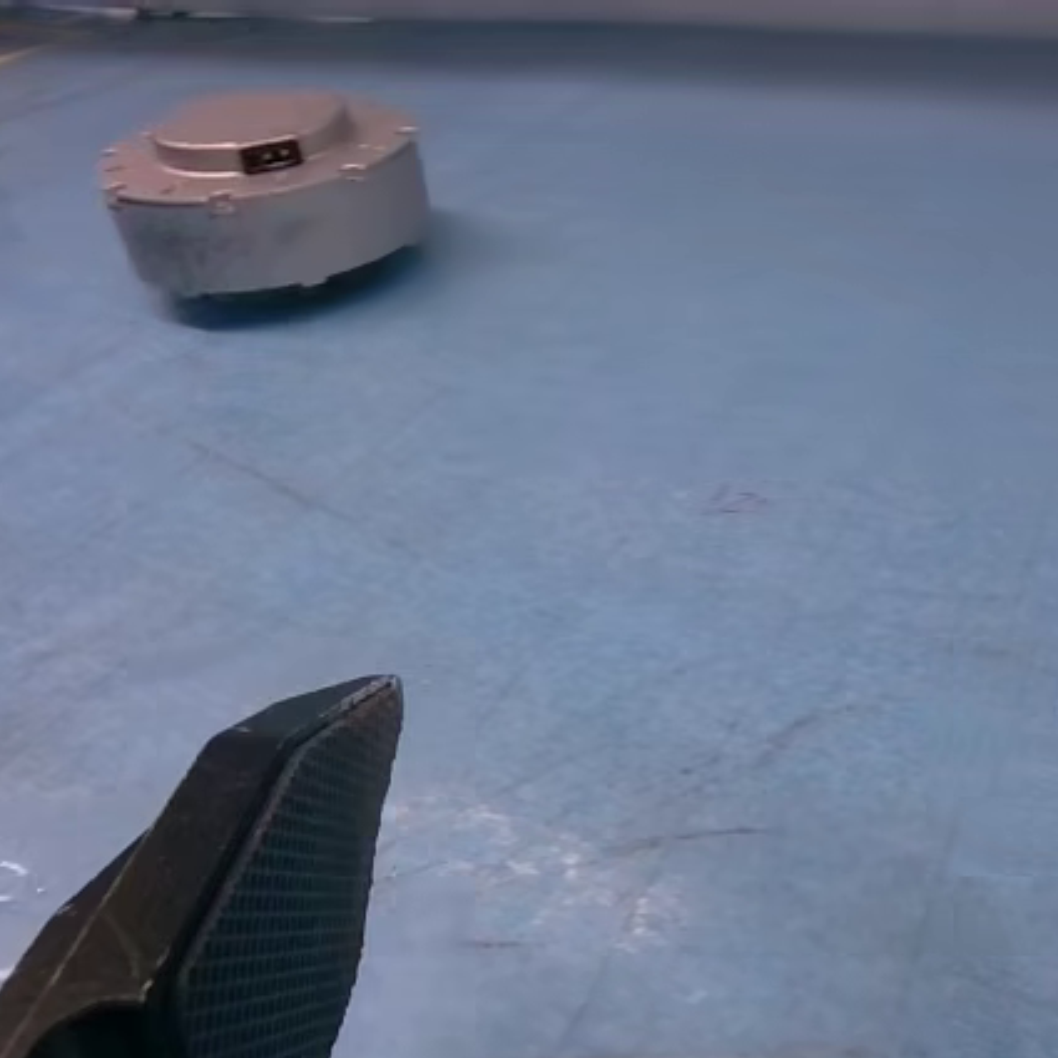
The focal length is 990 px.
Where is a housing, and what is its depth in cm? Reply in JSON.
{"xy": [267, 195], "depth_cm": 28.5}
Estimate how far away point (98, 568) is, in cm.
22.1
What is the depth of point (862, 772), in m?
0.164
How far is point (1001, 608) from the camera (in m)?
0.192
